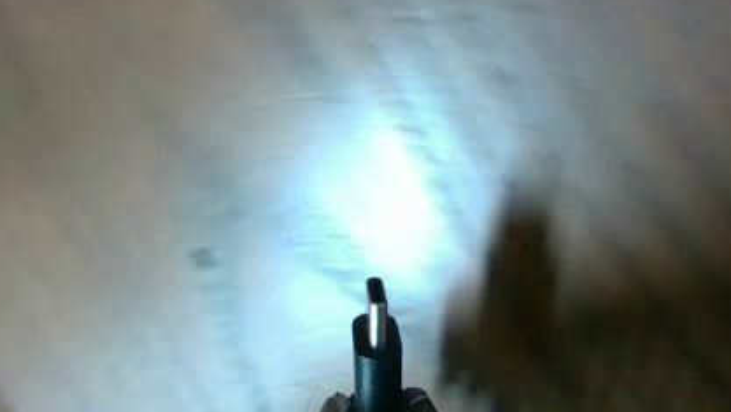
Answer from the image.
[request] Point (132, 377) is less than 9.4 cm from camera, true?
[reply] no
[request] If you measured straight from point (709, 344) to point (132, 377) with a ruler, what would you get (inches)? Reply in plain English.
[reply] The actual distance between point (709, 344) and point (132, 377) is close to 6 in.
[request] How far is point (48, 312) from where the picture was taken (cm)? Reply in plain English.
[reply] From the viewpoint of this photo, point (48, 312) is 17 cm away.
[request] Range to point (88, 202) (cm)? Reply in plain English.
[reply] The distance between the lens and point (88, 202) is 15 cm.
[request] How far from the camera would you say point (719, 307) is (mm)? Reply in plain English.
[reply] Point (719, 307) is at a depth of 83 mm.
